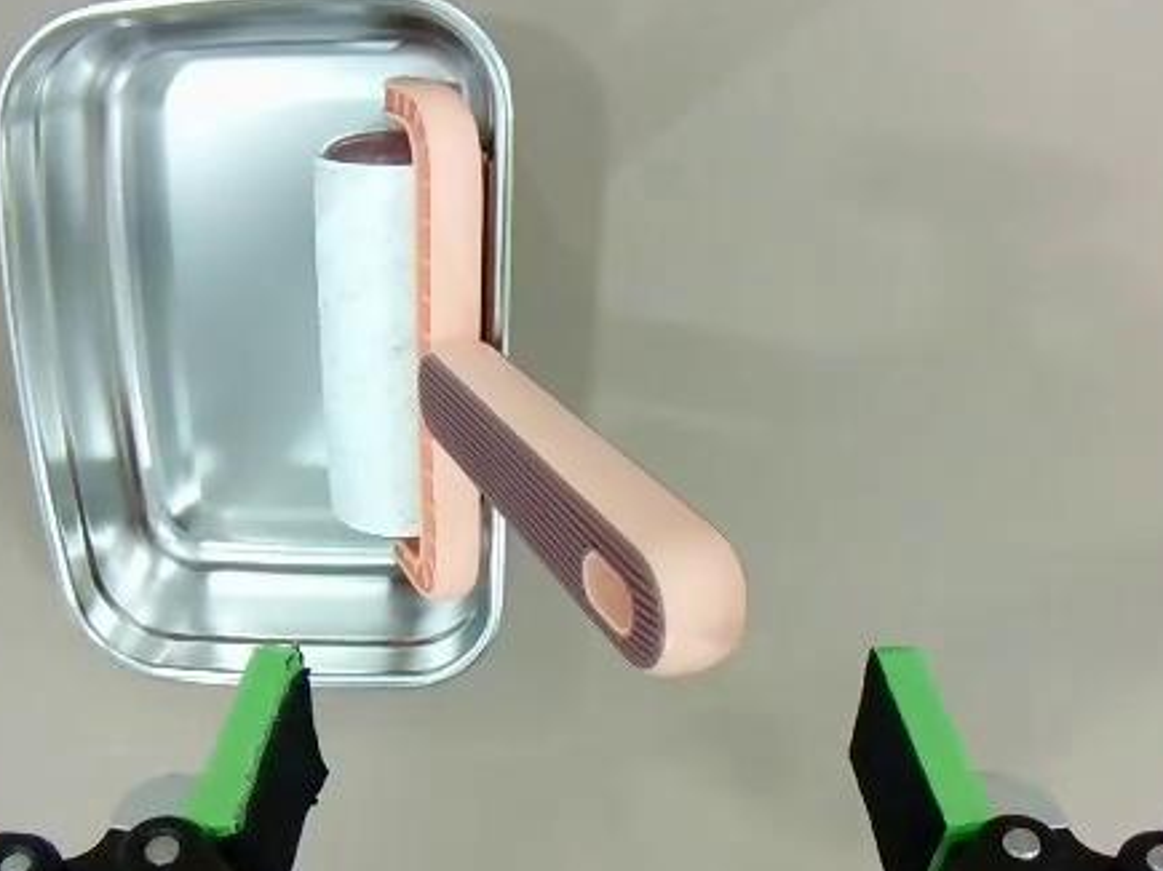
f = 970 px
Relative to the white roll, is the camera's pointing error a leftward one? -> no
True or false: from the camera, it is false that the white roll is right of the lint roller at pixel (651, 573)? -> true
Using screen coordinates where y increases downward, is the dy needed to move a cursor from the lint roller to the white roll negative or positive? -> negative
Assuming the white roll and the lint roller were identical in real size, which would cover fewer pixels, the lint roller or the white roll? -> the white roll
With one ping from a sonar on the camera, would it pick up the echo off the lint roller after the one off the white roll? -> no
